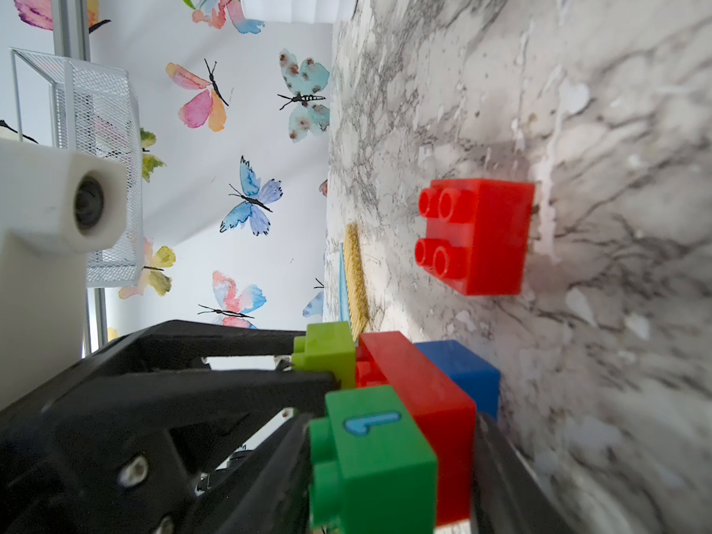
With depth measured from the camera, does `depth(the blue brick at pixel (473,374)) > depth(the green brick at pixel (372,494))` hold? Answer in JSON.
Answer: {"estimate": "yes"}
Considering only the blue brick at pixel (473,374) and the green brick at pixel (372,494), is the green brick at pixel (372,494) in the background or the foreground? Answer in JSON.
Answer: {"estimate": "the foreground"}
